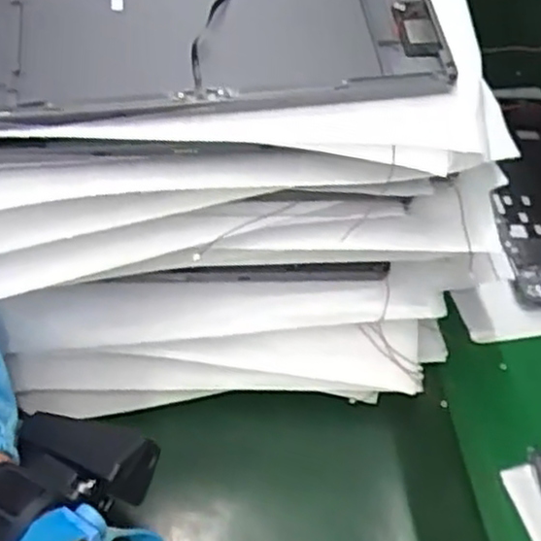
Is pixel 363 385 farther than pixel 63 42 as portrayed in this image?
Yes

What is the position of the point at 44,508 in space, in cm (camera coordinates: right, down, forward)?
(-10.0, 10.5, 34.3)

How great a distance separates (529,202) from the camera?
2.071 ft

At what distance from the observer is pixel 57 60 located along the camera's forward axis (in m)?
0.375

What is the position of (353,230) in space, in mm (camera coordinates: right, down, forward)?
(43, -21, 394)

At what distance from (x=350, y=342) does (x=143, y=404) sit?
129 mm

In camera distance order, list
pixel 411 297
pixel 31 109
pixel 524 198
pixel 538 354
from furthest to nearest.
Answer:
pixel 524 198, pixel 538 354, pixel 411 297, pixel 31 109

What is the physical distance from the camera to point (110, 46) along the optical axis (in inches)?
14.96

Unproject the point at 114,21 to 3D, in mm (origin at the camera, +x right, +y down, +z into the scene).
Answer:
(-81, -129, 390)

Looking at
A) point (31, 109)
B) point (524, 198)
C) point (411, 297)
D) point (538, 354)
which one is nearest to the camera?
point (31, 109)

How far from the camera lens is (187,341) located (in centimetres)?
44.4

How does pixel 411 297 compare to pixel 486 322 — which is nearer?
pixel 411 297

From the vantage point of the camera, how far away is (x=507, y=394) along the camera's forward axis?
0.506 m

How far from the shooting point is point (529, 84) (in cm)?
75.6

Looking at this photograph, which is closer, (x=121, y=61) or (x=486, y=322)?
(x=121, y=61)

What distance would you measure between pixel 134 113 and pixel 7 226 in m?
0.078

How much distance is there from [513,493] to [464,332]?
0.378 ft

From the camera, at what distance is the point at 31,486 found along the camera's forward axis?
1.151ft

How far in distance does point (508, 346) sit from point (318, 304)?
0.167 meters

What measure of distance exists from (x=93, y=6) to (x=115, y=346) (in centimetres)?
18.9

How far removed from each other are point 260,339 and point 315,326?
33 mm

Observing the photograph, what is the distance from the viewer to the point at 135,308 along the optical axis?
0.441m

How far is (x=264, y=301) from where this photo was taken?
447mm
